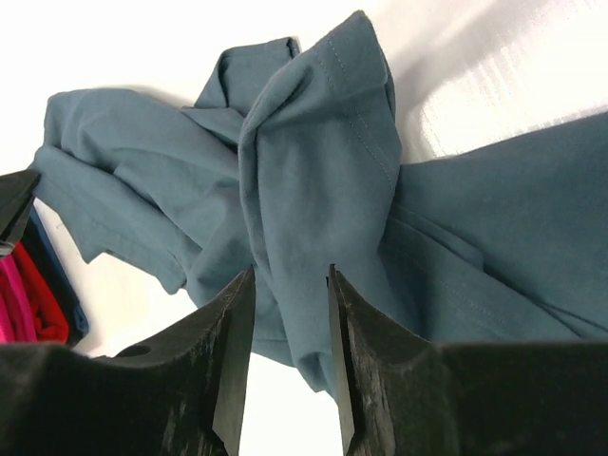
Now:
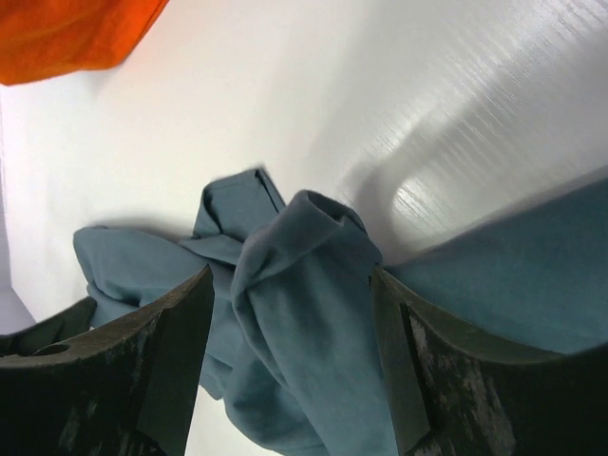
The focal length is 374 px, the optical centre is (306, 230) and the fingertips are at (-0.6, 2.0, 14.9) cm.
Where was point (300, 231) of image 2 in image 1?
[348, 58]
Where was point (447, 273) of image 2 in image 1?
[469, 178]
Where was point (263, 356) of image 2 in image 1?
[251, 222]
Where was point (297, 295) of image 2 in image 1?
[308, 158]
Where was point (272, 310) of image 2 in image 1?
[277, 165]
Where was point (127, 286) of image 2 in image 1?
[107, 146]
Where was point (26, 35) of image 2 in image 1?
out of view
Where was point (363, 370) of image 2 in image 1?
[356, 254]
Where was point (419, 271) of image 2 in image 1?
[441, 170]
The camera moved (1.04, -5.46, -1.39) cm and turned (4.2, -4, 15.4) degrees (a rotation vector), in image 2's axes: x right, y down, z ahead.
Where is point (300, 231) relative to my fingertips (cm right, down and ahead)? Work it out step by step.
In image 1: (348, 58)
Lens distortion: small
With the camera's turn undone = (348, 58) rotated by (-4.2, 4, -15.4) degrees = (330, 81)
Parallax in y = 81 − 231 = -150 px
Pixels from centre = 81 − 230 = -149 px
Depth = (focal length × move down − pixels from centre × move ahead) ÷ parallax = (374 × (-5.46) − (-149) × (-1.39)) ÷ (-150) = (-2042.04 − 207.11) ÷ (-150) = -2249.15 ÷ (-150) = 15.0 cm
Right of the camera = (x − centre x) × depth ÷ focal length = (300 − 306) × 15.0 ÷ 374 = -0.2 cm
Down from the camera = (y − centre y) × depth ÷ focal length = (231 − 230) × 15.0 ÷ 374 = 0.0 cm
Offset = (right, down, depth) − fingertips = (-0.2, 0.0, 15.0) − (-0.6, 2.0, 14.9) = (0.4, -2.0, 0.1) cm
Would closing now pinch that exact spot? no
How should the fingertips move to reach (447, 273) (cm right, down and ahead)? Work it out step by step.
In image 1: (469, 178)
Lens distortion: small
With the camera's turn undone = (469, 178) rotated by (-4.2, 4, -15.4) degrees = (482, 159)
Parallax in y = 159 − 273 = -114 px
Pixels from centre = 159 − 230 = -71 px
Depth = (focal length × move down − pixels from centre × move ahead) ÷ parallax = (374 × (-5.46) − (-71) × (-1.39)) ÷ (-114) = (-2042.04 − 98.69) ÷ (-114) = -2140.73 ÷ (-114) = 18.8 cm
Right of the camera = (x − centre x) × depth ÷ focal length = (447 − 306) × 18.8 ÷ 374 = 7.1 cm
Down from the camera = (y − centre y) × depth ÷ focal length = (273 − 230) × 18.8 ÷ 374 = 2.2 cm
Offset = (right, down, depth) − fingertips = (7.1, 2.2, 18.8) − (-0.6, 2.0, 14.9) = (7.7, 0.2, 3.9) cm
Would closing now pinch that exact spot? no
